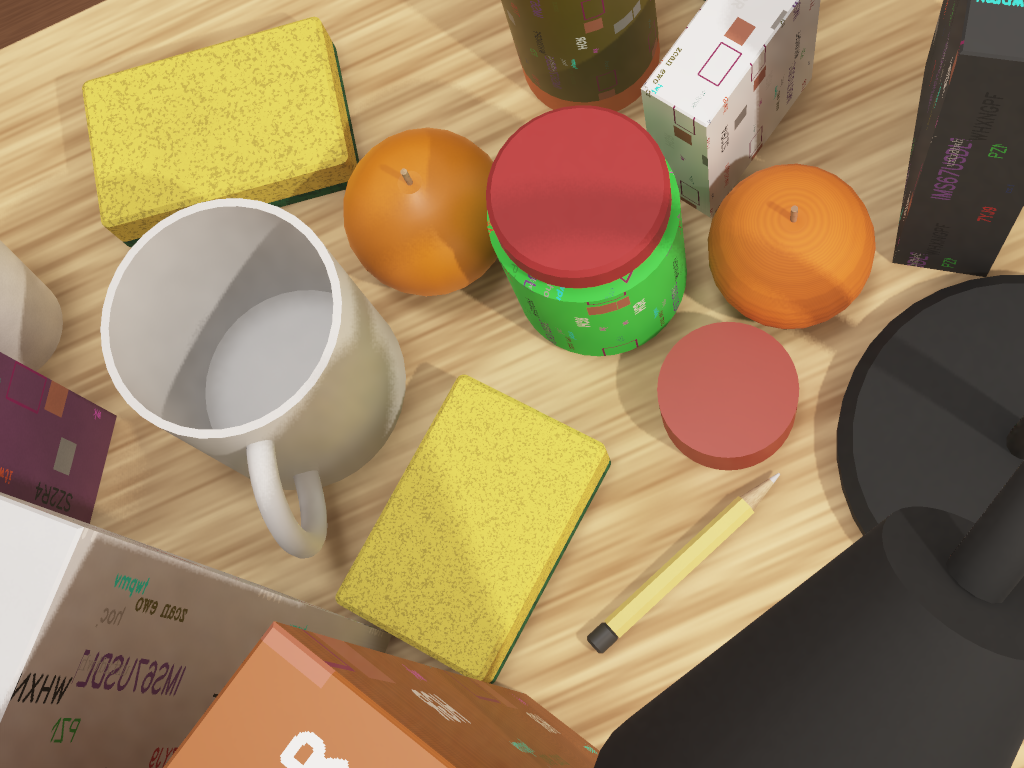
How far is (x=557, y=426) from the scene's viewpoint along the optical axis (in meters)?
0.525

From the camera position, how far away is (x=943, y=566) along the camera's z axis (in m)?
0.268

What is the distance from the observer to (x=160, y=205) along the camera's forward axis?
1.891 feet

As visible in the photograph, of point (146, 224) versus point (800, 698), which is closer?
point (800, 698)

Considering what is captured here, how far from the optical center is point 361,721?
23.2 cm

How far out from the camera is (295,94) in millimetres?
580

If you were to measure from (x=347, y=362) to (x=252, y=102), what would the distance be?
15.2 centimetres

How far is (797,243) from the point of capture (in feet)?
1.639

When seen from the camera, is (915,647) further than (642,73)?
No

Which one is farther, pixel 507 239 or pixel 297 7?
pixel 297 7

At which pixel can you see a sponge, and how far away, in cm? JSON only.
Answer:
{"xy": [221, 128], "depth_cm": 58.1}

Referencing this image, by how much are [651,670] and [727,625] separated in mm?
33

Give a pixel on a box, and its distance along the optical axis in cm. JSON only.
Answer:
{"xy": [728, 90], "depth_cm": 48.6}

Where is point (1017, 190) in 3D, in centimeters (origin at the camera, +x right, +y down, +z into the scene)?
(16.7, -6.4, 46.1)

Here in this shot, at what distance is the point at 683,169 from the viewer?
21.11 inches

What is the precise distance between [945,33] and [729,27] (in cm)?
7.3

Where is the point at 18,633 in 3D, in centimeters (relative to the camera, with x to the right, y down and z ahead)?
(-10.0, 5.0, 28.1)

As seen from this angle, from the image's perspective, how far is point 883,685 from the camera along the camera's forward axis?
0.259 metres

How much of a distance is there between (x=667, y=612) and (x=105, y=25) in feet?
1.196
